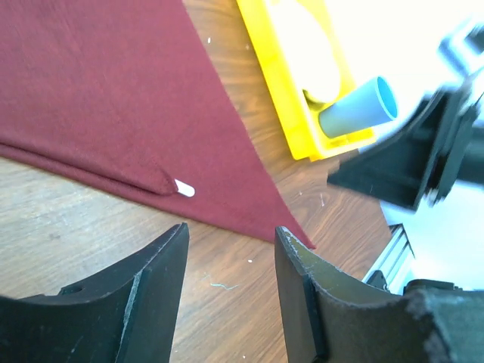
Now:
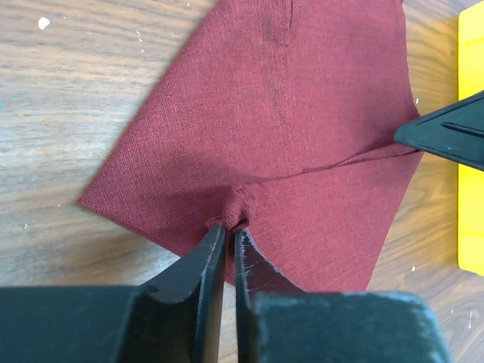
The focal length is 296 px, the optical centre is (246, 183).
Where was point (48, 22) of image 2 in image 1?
out of view
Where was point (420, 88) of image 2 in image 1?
[209, 31]
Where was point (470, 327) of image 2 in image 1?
[323, 205]
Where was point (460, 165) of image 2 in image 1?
[268, 85]
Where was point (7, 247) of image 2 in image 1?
out of view
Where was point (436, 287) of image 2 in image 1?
[278, 176]
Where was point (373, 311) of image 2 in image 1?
on the gripper
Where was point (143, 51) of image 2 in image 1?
out of view
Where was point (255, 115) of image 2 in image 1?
[43, 51]
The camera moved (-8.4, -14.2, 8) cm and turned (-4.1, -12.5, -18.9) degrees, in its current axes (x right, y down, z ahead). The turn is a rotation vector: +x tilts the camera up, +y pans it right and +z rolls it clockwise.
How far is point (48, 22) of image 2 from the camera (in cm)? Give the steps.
In image 1: out of view, so can't triangulate
Depth by eye ~ 15.2 cm
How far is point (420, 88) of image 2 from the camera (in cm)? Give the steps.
In image 1: (209, 31)
Lens distortion: small
Without the rotation = (209, 31) rotated by (4.1, 12.5, 18.9) degrees = (330, 8)
Disparity in x = 330 - 420 = -90 px
Pixels from centre = 330 - 246 = 84 px
Depth = (focal length * move right - pixels from centre * move ahead) / disparity = (296 * (-8.4) - 84 * 8) / (-90) = (-2486.4 - 672) / (-90) = -3158.4 / (-90) = 35.1 cm
